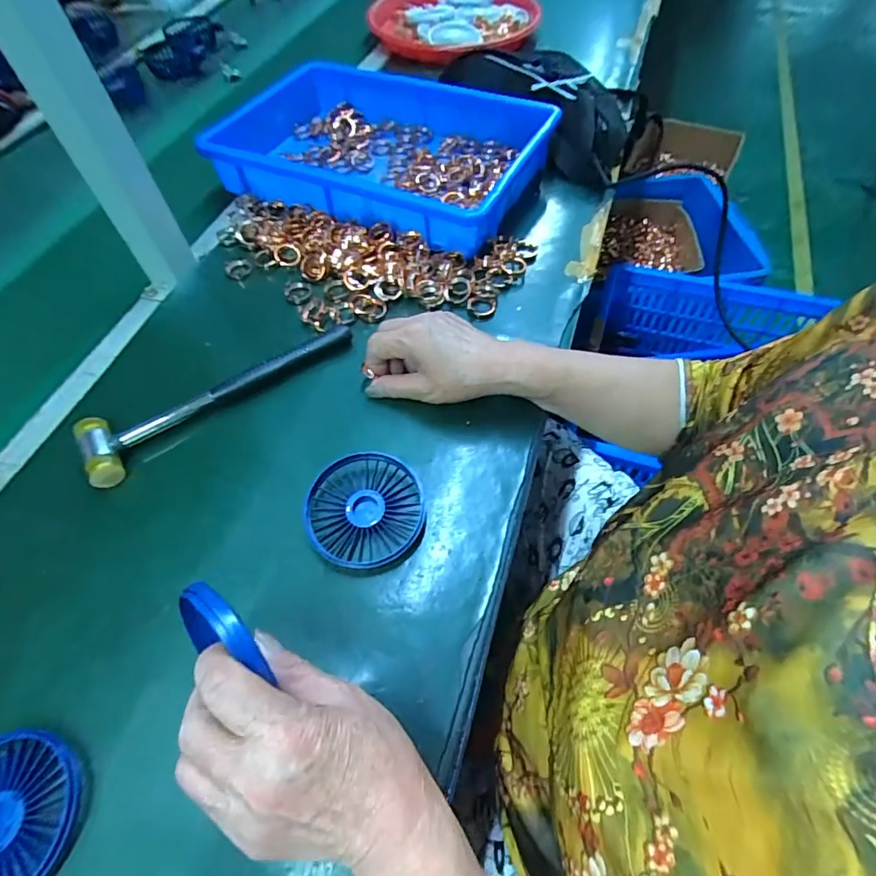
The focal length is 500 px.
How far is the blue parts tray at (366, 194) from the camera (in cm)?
61.0
